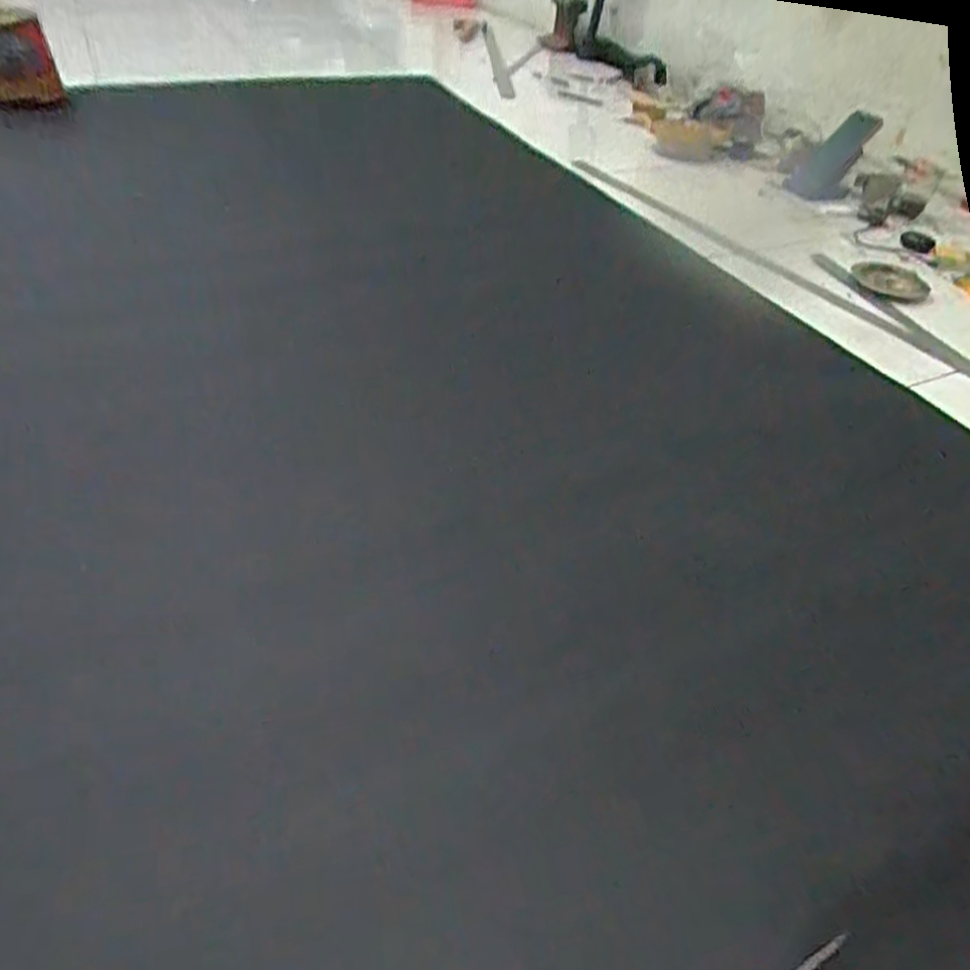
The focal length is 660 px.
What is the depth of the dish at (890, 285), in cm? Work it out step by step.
Endpoints: (850, 272), (930, 292)
Actual span: about 13.1 cm
Span in the image = sqrt((930 - 850)^2 + (292 - 272)^2) = 82 px
Depth = focal length * actual span / span in the image = 660 * 13.1 / 82 = 105.4 cm
